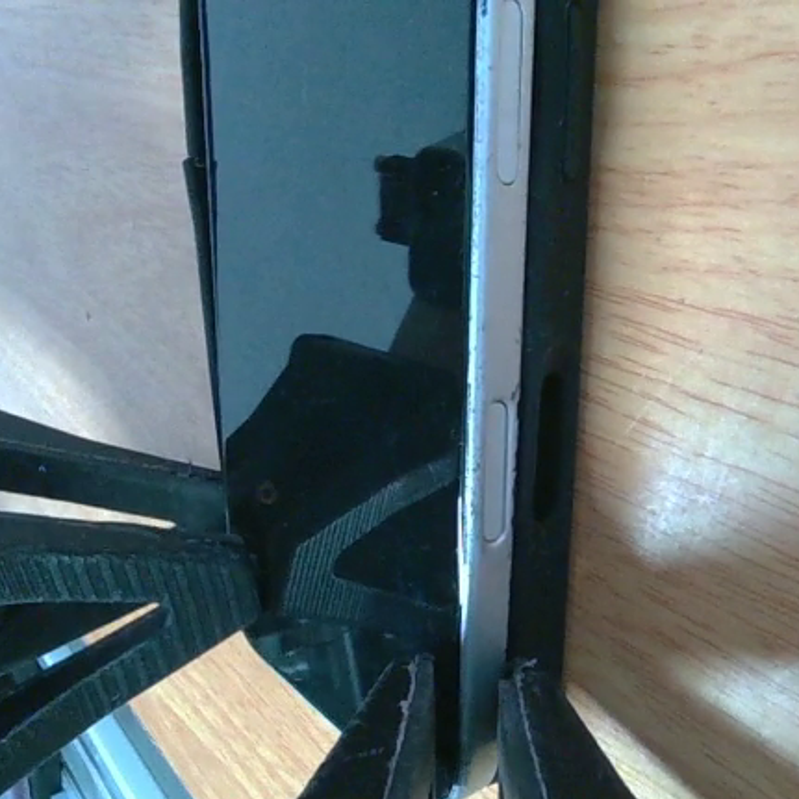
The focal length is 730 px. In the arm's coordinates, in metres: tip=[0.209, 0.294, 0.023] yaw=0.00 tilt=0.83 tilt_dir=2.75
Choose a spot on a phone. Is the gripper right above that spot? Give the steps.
Phone: at (390, 149)
Spot straight below the gripper: (466, 698)
Gap right in the image: about -0.013 m
Gap up in the image: about 0.070 m
Image right, in the arm's axes = (cos(yaw), sin(yaw)) = (cos(0.00), sin(0.00)) = (1.000, 0.000)
Image up, in the arm's axes = (-sin(yaw), cos(yaw)) = (0.000, 1.000)
Move = gap right * image right + gap up * image up = -0.013 * (1.000, 0.000) + 0.070 * (0.000, 1.000) = (-0.013, 0.070) m
Goal = tip + move = (0.209, 0.294) + (-0.013, 0.070) = (0.196, 0.364) m
Distance to move = sqrt((-0.013)^2 + 0.070^2) = 0.071 m
Lined up (within 0.02 m)? 0.071 >= 0.02, so no
